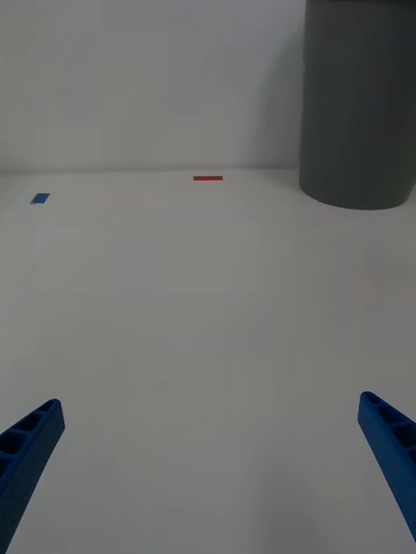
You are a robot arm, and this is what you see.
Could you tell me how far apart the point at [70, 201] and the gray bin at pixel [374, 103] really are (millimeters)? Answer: 398 millimeters
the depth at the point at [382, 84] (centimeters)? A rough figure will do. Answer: 44 centimeters
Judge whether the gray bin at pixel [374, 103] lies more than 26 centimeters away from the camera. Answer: yes
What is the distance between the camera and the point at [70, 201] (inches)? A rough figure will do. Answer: 22 inches
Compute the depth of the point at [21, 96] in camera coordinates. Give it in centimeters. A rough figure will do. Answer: 58 centimeters
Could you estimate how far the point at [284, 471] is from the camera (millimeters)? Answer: 225 millimeters
